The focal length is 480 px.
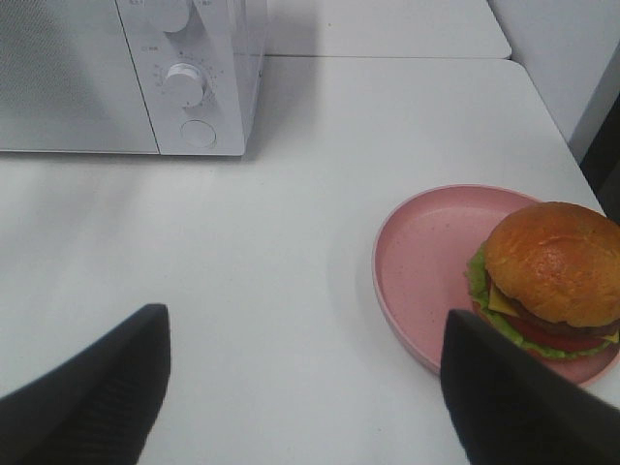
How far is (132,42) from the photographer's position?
0.427 m

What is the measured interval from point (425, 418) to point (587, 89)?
425 millimetres

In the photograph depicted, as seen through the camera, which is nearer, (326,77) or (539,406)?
(539,406)

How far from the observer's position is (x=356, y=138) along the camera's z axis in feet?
1.852

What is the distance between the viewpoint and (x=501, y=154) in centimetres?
54.2

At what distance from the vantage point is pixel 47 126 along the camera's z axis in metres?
0.493

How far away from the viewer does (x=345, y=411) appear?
0.348 meters

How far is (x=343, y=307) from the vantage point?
407mm

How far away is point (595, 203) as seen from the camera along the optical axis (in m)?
0.493

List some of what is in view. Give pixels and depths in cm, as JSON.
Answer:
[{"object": "burger", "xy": [547, 276], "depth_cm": 30.9}, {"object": "pink plate", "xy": [426, 266], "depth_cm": 42.8}]

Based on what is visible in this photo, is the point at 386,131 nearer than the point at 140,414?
No

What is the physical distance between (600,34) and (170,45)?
0.448 meters

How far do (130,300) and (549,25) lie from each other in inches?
23.84

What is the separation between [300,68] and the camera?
2.197 feet

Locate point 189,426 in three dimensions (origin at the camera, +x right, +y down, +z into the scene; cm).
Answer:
(-8.5, 14.8, 34.2)

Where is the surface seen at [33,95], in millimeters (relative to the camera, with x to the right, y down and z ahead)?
(-263, -114, 465)

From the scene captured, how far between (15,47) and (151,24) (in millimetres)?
126

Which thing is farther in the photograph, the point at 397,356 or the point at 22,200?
the point at 22,200
